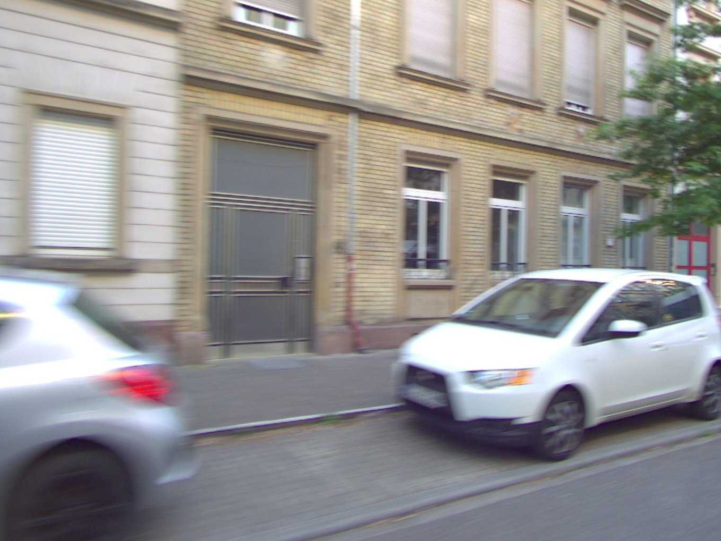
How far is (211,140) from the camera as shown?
7798mm

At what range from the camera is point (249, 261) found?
8207mm

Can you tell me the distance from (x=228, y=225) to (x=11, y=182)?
2.72 m

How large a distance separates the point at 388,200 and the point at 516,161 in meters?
3.26

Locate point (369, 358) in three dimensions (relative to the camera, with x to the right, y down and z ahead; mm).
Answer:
(149, 1328, 8178)

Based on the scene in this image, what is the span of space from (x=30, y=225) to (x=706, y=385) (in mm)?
8192

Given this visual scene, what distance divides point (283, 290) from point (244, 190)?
162 centimetres

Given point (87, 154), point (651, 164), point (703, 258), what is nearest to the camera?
point (87, 154)

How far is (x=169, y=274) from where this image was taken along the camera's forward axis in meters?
7.43

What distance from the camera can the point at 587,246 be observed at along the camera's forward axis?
472 inches

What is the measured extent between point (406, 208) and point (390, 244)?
6175 millimetres

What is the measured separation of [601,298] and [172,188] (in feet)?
18.7

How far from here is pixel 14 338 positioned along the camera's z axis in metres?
2.54

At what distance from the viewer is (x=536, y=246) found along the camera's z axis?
36.1ft

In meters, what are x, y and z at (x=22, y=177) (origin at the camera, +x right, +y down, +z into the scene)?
(-4.16, -1.11, 6.54)

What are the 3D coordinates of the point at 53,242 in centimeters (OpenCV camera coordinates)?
(-397, -35, 687)

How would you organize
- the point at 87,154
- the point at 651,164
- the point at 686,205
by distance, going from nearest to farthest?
1. the point at 87,154
2. the point at 686,205
3. the point at 651,164

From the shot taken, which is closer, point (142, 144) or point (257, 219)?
point (142, 144)

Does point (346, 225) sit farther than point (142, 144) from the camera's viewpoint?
Yes

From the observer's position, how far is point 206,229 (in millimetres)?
7872

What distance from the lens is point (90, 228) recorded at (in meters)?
7.07

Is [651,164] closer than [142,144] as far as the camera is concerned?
No

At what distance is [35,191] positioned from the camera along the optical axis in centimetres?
678
